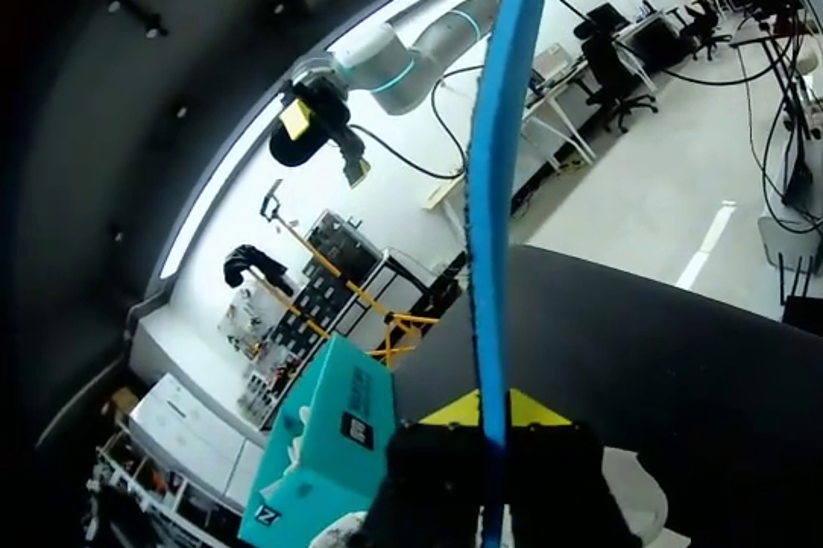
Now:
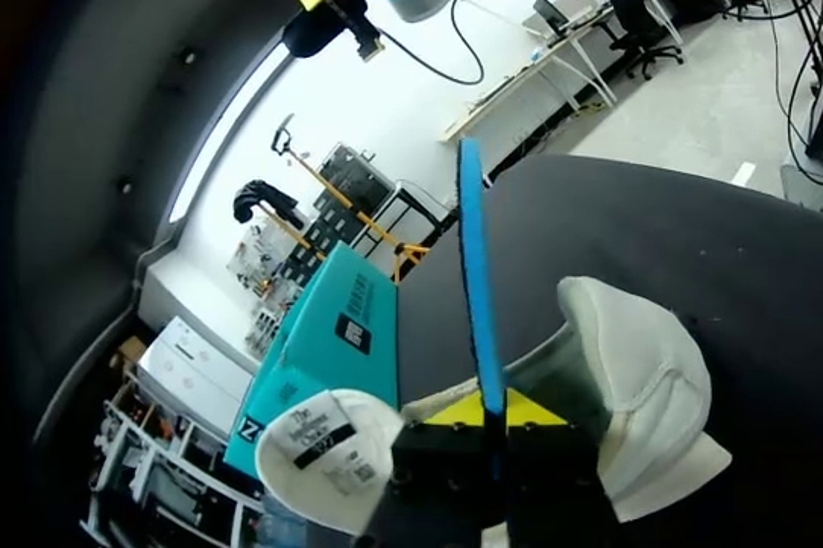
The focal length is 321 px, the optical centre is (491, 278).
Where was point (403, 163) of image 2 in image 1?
[389, 229]
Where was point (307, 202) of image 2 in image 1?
[296, 269]
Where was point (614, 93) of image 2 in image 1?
[592, 149]
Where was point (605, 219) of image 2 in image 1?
[582, 330]
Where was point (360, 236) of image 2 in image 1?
[349, 304]
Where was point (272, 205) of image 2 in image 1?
[262, 271]
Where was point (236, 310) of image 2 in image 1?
[227, 371]
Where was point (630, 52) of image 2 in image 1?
[606, 105]
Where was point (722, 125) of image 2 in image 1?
[698, 174]
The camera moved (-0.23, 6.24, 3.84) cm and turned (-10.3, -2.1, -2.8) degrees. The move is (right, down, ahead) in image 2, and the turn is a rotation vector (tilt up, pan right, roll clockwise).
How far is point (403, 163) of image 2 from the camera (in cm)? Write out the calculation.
Same point in image 1: (389, 229)
Lens distortion: too large to triangulate
Estimated depth ~ 279.9 cm
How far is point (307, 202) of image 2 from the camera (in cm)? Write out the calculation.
Same point in image 1: (296, 269)
Lens distortion: too large to triangulate
Estimated depth ~ 264.3 cm
